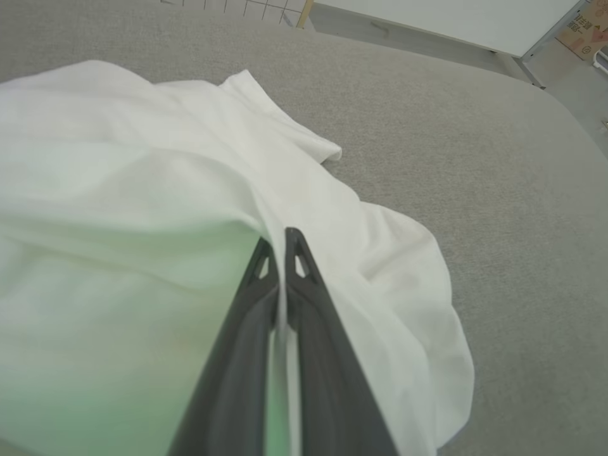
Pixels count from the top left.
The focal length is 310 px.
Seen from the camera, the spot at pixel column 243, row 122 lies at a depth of 19.5 centimeters.
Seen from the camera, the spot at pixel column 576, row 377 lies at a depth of 26.4 centimeters.
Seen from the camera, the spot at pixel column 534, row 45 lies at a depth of 136.2 centimeters.
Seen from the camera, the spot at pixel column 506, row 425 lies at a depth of 21.7 centimeters.
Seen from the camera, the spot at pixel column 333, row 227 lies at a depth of 19.3 centimeters.
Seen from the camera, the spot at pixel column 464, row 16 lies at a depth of 116.2 centimeters.
